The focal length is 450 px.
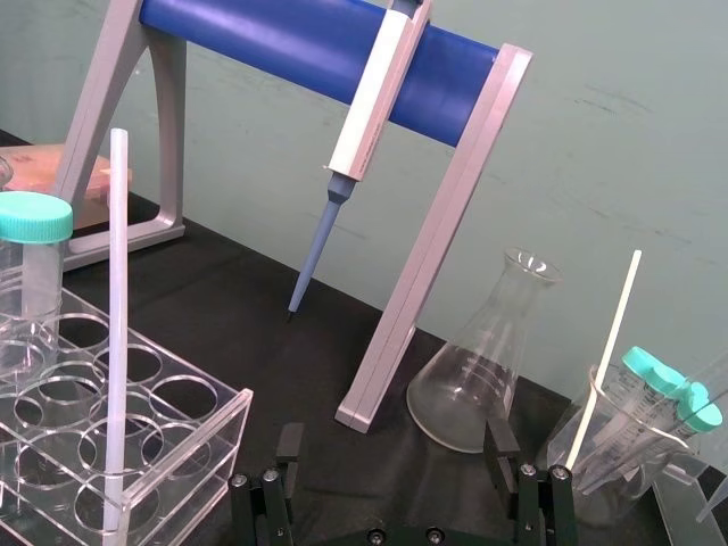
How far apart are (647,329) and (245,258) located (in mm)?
582

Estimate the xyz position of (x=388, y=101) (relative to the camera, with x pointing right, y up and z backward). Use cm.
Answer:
(1.3, 11.3, -28.1)

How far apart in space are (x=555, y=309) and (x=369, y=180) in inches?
14.17

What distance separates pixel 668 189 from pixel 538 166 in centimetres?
16.9

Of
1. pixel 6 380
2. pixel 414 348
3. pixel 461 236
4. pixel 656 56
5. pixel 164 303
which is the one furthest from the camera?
pixel 461 236

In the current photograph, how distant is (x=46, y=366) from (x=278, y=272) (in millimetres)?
279

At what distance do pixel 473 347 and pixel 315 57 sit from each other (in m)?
0.230

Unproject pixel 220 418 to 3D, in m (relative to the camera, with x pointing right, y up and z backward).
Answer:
(-0.068, -0.063, -0.204)

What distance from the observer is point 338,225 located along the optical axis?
78.0cm

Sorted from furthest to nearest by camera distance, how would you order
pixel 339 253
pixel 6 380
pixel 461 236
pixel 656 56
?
pixel 339 253
pixel 461 236
pixel 656 56
pixel 6 380

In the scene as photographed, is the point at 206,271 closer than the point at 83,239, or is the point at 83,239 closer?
the point at 83,239

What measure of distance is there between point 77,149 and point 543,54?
1.831ft

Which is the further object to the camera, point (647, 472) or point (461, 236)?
point (461, 236)

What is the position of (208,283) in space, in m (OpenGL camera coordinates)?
(-0.155, -0.003, -0.435)

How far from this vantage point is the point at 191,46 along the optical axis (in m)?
0.752

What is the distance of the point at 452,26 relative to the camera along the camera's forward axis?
24.49 inches

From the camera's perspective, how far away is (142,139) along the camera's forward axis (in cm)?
85.8

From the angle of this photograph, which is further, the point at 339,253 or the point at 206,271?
the point at 339,253

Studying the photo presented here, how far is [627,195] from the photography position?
0.611m

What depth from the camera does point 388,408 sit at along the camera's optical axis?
35.7cm

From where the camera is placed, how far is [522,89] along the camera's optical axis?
0.613 meters

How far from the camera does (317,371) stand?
14.63 inches

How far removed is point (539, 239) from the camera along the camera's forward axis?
668mm
